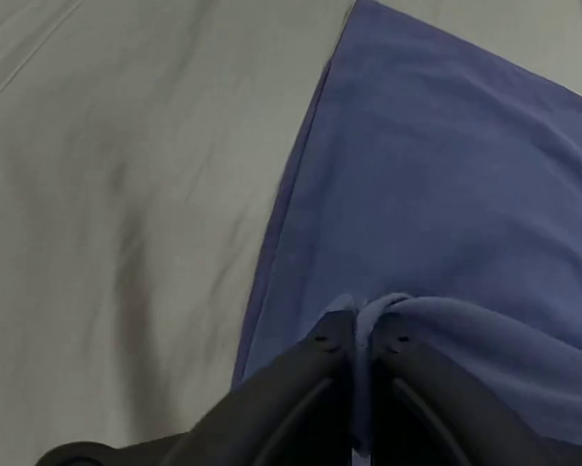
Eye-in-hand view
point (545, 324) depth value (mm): 202
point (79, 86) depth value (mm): 234
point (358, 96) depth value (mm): 259
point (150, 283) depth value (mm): 201
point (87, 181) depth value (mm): 214
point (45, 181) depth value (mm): 209
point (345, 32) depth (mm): 285
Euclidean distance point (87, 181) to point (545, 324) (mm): 278
